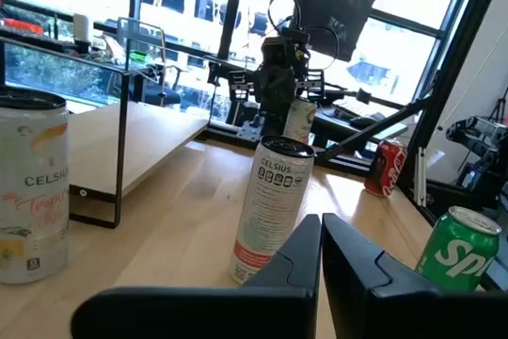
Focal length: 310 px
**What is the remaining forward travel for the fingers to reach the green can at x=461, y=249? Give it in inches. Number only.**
6.9

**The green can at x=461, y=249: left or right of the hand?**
right

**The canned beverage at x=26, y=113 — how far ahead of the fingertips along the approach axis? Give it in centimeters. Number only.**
11.3

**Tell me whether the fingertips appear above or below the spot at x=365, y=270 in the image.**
above

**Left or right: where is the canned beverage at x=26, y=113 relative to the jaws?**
left

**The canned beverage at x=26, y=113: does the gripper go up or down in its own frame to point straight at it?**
up

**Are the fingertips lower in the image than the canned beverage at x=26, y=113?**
yes

